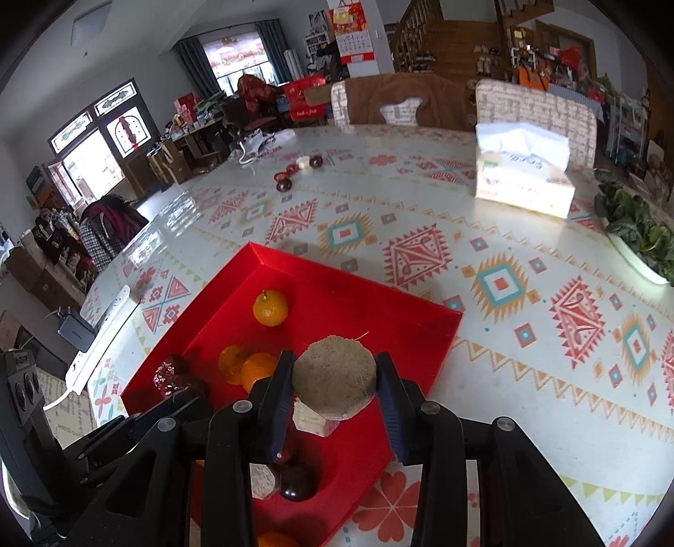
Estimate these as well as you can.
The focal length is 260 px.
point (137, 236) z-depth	56 cm.
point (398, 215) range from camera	31 cm.
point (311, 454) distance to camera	16 cm.
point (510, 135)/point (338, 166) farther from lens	Point (338, 166).
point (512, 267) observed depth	22 cm.
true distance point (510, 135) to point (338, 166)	31 cm.
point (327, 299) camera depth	25 cm.
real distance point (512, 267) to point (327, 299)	19 cm.
